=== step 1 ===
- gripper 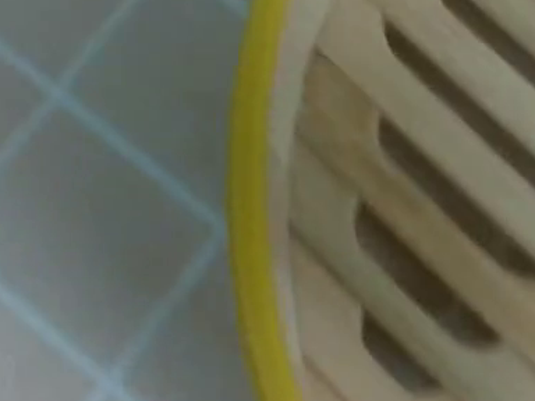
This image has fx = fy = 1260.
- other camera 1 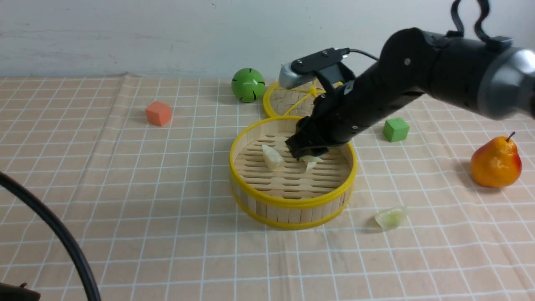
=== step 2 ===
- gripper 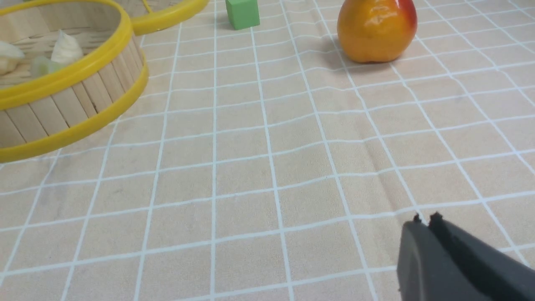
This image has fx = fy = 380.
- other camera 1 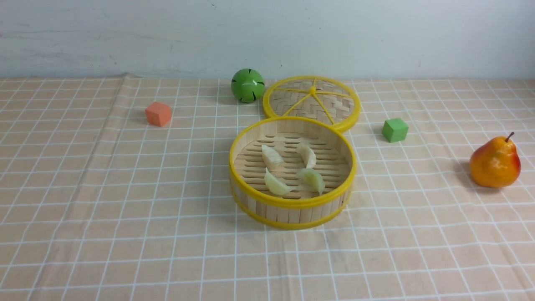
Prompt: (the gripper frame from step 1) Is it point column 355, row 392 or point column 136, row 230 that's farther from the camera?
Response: That's point column 136, row 230.

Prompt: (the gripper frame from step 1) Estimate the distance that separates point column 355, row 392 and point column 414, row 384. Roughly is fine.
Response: They're about 1 cm apart.

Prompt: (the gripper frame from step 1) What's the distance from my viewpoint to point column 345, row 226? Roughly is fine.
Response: Depth: 23 cm.

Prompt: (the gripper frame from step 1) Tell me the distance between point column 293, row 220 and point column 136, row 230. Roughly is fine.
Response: They're about 5 cm apart.

